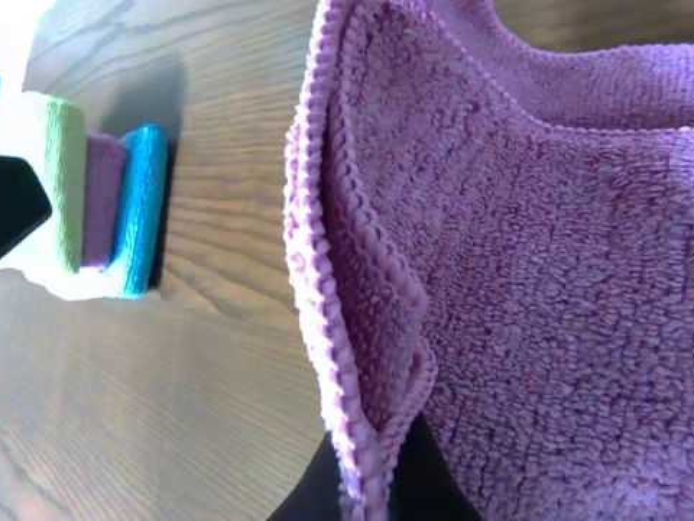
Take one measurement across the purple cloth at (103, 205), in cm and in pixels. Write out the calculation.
Actual size ≈ 9.3 cm
Endpoints: (101, 268), (107, 136)
Apparent size = √((107 - 101)² + (268 - 136)²) = 132 px
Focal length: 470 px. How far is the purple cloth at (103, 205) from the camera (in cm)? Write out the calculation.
Depth = focal length × actual size / apparent size = 470 × 9.3 / 132 = 33.1 cm
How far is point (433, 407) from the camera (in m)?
0.14
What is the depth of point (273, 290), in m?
0.25
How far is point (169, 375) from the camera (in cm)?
30.4
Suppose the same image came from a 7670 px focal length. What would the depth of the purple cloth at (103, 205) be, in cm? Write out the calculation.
Depth = focal length × actual size / apparent size = 7670 × 9.3 / 132 = 540.4 cm
